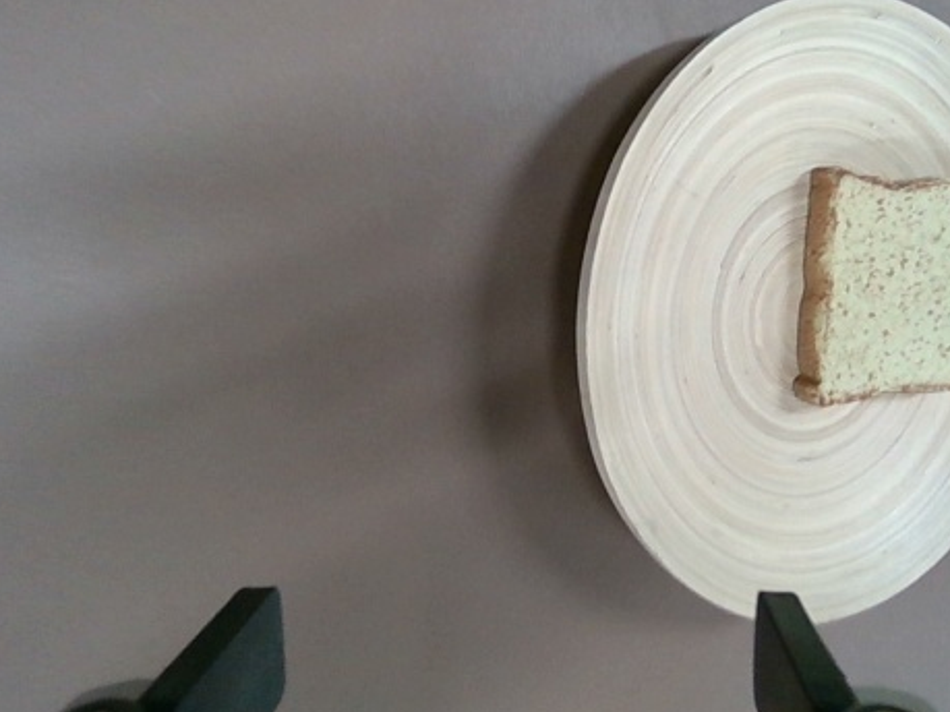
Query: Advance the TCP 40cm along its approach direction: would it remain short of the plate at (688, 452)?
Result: no
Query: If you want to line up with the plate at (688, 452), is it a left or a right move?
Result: right
